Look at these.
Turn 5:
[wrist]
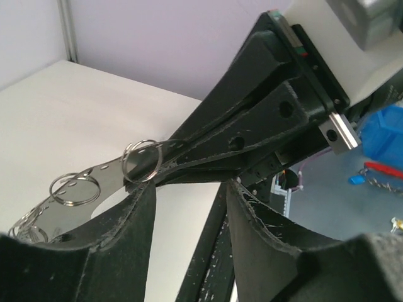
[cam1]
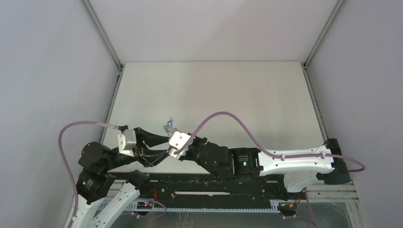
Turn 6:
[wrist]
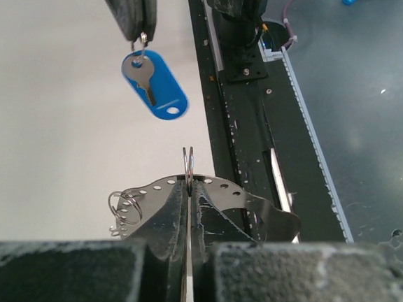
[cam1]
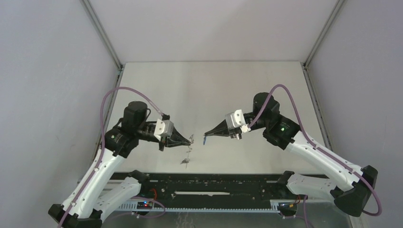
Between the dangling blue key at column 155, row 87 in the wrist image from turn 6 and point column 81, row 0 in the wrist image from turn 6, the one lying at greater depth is point column 81, row 0 in the wrist image from turn 6.
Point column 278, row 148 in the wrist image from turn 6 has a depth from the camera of 45.6 centimetres.
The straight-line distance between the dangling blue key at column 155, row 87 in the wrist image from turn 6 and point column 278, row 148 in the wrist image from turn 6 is 33.7 centimetres.
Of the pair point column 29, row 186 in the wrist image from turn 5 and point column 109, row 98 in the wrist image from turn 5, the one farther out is point column 109, row 98 in the wrist image from turn 5.
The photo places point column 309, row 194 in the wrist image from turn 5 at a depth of 65.2 centimetres.
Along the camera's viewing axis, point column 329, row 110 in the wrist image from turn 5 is 12.2 centimetres out.
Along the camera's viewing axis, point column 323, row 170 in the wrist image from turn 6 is 43.8 centimetres out.
